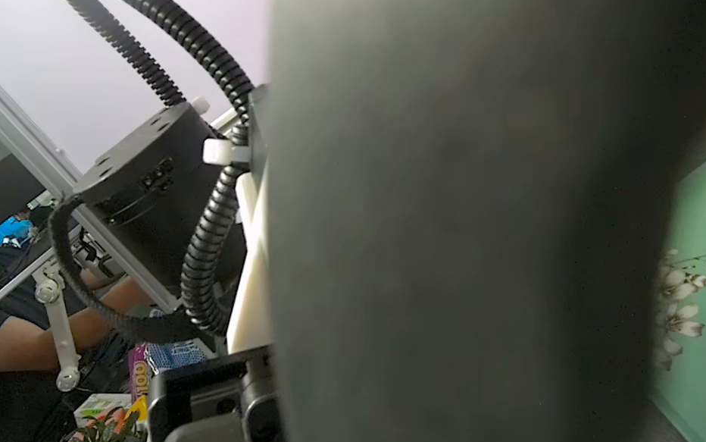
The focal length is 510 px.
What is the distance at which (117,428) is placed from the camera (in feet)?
2.55

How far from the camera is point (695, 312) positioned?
49.1 cm

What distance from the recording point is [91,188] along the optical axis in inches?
8.18

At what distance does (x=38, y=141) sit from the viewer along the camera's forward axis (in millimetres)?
747

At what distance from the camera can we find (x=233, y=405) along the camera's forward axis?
6.78 inches

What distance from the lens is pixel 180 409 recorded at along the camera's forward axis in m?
0.18

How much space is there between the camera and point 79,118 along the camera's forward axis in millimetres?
741

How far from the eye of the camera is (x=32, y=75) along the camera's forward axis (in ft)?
2.36
